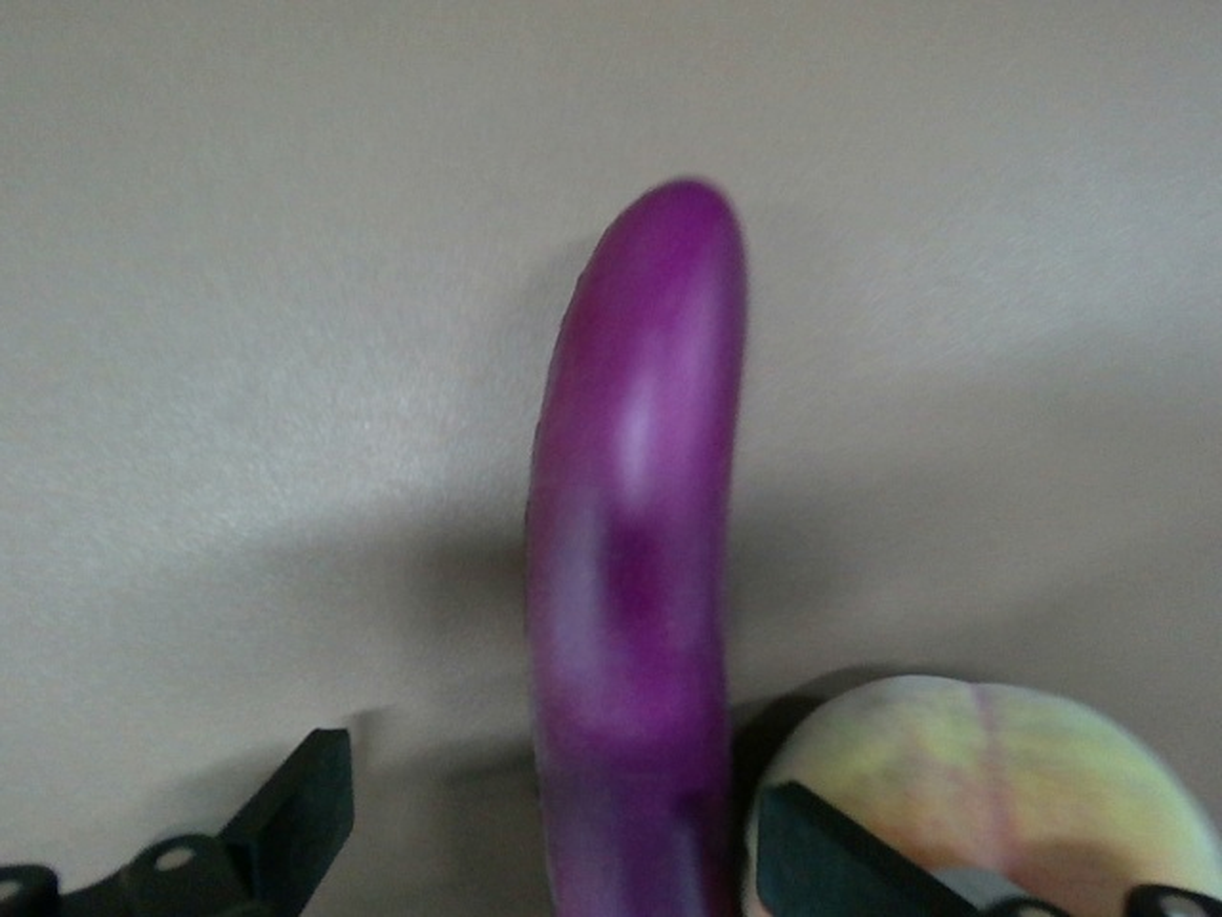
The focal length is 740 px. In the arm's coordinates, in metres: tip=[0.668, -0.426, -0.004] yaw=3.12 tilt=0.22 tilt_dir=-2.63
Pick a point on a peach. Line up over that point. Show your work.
Peach: at (993, 786)
Spot straight below the gripper: (570, 746)
Gap right in the image ≈ 0.074 m
Gap up in the image ≈ 0.001 m
Image right, in the arm's axes = (cos(yaw), sin(yaw)) = (cos(3.12), sin(3.12)) = (-1.000, 0.022)
Image up, in the arm's axes = (-sin(yaw), cos(yaw)) = (-0.022, -1.000)
Move = gap right × image right + gap up × image up = 0.074 × (-1.000, 0.022) + 0.001 × (-0.022, -1.000) = (-0.074, 0.001) m
Goal = tip + move = (0.668, -0.426) + (-0.074, 0.001) = (0.594, -0.425) m
Distance to move = √((-0.074)² + 0.001²) = 0.074 m
Lined up before moving (within 0.02 m)? 0.074 ≥ 0.02, so no
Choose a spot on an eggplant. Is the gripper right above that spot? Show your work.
Eggplant: at (638, 575)
Spot straight below the gripper: (570, 746)
Gap right in the image ≈ 0.008 m
Gap up in the image ≈ 0.042 m
Image right, in the arm's axes = (cos(yaw), sin(yaw)) = (cos(3.12), sin(3.12)) = (-1.000, 0.022)
Image up, in the arm's axes = (-sin(yaw), cos(yaw)) = (-0.022, -1.000)
Move = gap right × image right + gap up × image up = 0.008 × (-1.000, 0.022) + 0.042 × (-0.022, -1.000) = (-0.009, -0.042) m
Goal = tip + move = (0.668, -0.426) + (-0.009, -0.042) = (0.659, -0.468) m
Distance to move = √((-0.009)² + (-0.042)²) = 0.043 m
Lined up (within 0.02 m)? 0.043 ≥ 0.02, so no
